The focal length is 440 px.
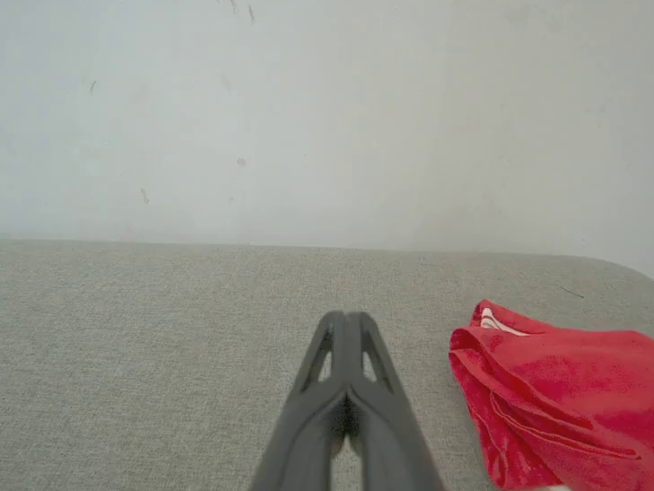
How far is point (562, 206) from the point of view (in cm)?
53.4

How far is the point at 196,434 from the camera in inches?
8.62

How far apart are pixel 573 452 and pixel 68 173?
1.906ft

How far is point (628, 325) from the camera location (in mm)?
327

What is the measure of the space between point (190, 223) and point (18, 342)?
0.307 metres

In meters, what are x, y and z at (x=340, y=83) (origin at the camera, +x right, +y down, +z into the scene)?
(0.015, -0.174, 0.483)

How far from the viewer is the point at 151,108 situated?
506 mm

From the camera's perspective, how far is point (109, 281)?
13.24 inches

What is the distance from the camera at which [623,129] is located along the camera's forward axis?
0.488 metres

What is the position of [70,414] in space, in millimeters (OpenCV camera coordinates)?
(-132, 87, 227)

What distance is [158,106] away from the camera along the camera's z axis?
0.505 m

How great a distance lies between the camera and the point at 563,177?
0.517m

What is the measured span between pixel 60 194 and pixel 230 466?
1.583 ft

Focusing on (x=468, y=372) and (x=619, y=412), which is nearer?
(x=619, y=412)

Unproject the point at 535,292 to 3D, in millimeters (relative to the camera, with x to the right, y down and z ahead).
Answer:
(174, 39, 359)

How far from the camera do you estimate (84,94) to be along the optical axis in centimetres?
50.2

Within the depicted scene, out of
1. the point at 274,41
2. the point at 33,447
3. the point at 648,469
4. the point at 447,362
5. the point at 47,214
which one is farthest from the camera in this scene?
the point at 47,214

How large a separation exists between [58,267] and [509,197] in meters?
0.473

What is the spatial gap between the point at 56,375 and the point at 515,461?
25.0 centimetres

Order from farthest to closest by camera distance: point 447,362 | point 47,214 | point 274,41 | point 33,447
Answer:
1. point 47,214
2. point 274,41
3. point 447,362
4. point 33,447

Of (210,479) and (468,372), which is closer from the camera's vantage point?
(210,479)

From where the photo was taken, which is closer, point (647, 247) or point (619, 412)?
point (619, 412)

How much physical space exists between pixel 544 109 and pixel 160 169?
17.50 inches
